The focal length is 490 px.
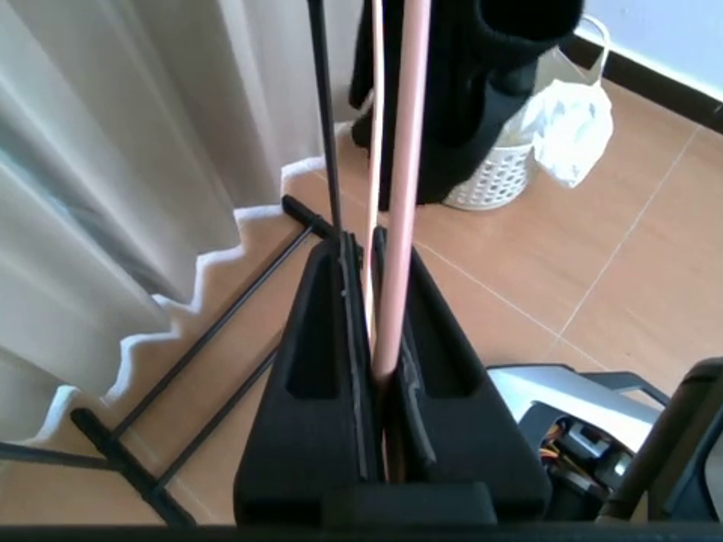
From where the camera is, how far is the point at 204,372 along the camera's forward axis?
120.9 cm

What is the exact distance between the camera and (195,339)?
4.104ft

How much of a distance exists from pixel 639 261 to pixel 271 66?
3.455 ft

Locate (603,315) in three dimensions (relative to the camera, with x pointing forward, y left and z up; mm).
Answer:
(1275, -601, -111)

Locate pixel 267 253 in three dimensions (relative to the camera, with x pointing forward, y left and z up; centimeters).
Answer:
(135.1, 26.5, 4.9)

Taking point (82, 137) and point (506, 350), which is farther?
point (506, 350)

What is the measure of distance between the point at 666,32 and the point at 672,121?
0.26 metres

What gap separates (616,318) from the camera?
1.27 m

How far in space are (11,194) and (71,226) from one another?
12.1cm

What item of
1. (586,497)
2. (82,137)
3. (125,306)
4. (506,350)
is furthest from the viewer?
(506,350)

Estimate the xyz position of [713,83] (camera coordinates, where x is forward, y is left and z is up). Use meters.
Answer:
(1.423, -0.965, 0.518)

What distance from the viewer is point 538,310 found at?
1280 mm

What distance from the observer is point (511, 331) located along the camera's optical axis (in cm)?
125.7

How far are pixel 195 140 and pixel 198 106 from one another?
0.07m

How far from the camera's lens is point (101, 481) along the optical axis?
110.3cm

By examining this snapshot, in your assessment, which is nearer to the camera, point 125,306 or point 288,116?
point 125,306

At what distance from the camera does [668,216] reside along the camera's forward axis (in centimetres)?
139.3

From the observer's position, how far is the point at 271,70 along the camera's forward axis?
3.634 ft

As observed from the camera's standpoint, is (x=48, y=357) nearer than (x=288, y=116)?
Yes

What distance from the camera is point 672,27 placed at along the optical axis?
4.516 feet

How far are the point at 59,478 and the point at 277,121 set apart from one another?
1.03 m

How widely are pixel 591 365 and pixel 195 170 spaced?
3.354 ft

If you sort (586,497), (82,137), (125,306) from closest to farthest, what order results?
1. (82,137)
2. (586,497)
3. (125,306)
